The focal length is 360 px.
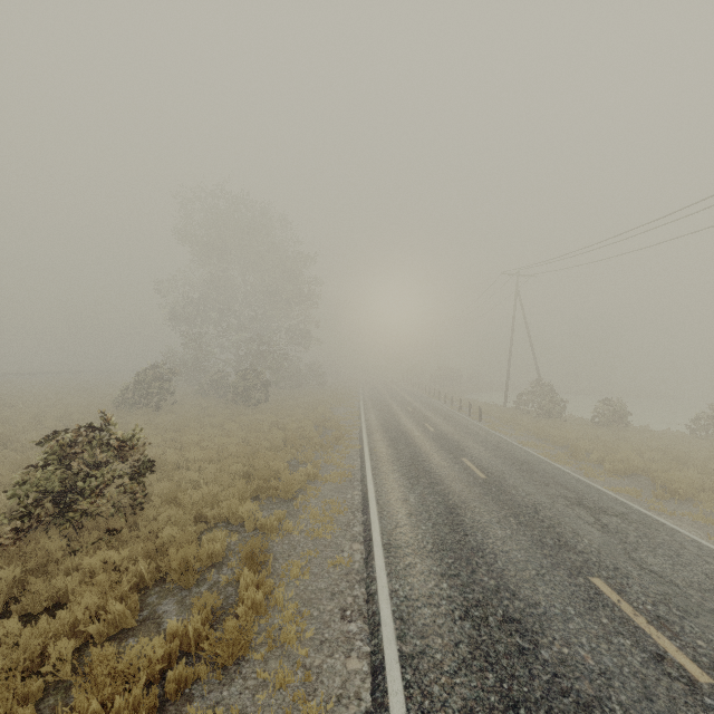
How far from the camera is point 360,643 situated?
15.8 feet

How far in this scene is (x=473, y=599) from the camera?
550 cm

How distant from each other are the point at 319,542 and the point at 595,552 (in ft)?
17.9

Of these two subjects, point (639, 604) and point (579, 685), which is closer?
point (579, 685)

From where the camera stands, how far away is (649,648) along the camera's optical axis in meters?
4.61

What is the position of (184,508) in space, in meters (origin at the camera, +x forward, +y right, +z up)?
(8.40, -4.05, -3.56)

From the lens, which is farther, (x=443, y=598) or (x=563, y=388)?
(x=563, y=388)

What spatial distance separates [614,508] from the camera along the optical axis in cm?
948

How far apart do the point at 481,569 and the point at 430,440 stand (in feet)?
33.7

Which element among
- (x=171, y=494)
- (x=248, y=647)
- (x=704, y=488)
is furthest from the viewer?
(x=704, y=488)

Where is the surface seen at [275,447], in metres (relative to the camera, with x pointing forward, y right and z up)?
(13.87, -3.19, -3.53)

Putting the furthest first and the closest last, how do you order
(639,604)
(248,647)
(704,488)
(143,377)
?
1. (143,377)
2. (704,488)
3. (639,604)
4. (248,647)

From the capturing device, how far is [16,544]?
5797 mm

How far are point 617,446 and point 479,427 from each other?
657cm

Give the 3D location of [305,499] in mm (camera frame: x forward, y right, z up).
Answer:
(9695, -1409, -3863)

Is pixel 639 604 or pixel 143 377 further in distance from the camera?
pixel 143 377

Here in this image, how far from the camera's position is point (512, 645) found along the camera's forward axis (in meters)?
4.62

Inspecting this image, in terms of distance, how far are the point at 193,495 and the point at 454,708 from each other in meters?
7.15

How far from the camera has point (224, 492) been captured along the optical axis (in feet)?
30.5

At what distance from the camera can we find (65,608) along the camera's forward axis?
17.2ft

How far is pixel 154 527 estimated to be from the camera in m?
7.29
